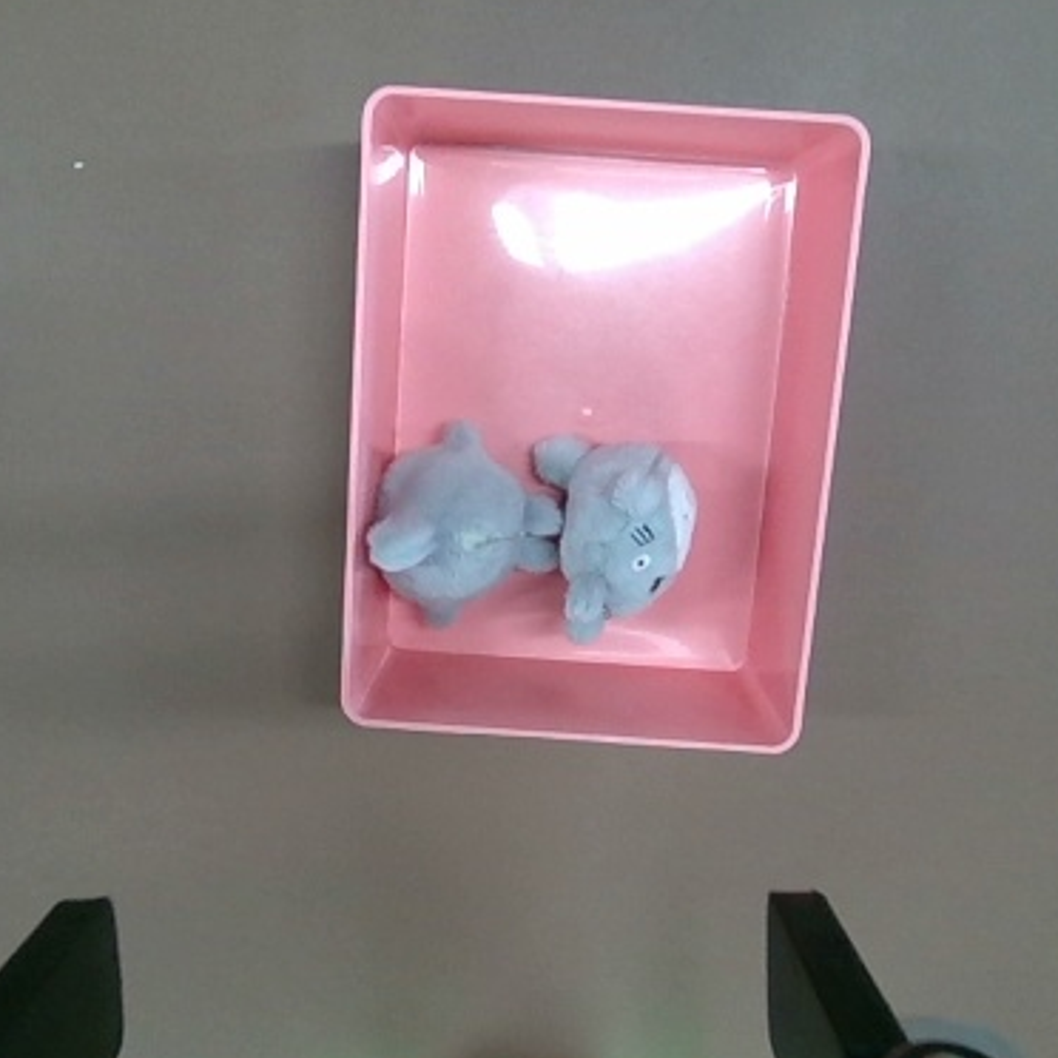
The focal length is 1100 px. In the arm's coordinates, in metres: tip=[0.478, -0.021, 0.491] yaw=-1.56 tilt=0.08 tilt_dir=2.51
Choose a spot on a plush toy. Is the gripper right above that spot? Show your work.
Plush toy: pixel (632, 507)
Where the gripper would land: (528, 465)
Gap right in the picture ~ 0.057 m
Gap up in the picture ~ -0.012 m
Picture right, in the arm's axes = (cos(yaw), sin(yaw)) = (cos(-1.56), sin(-1.56)) = (0.011, -1.000)
Picture up, in the arm's axes = (-sin(yaw), cos(yaw)) = (1.000, 0.011)
Move = gap right * picture right + gap up * picture up = 0.057 * (0.011, -1.000) + (-0.012) * (1.000, 0.011) = (-0.011, -0.057) m
New position = tip + move = (0.478, -0.021) + (-0.011, -0.057) = (0.467, -0.078) m
Distance to move = sqrt((-0.011)**2 + (-0.057)**2) = 0.058 m
Lined up (within 0.02 m)? 0.058 >= 0.02, so no
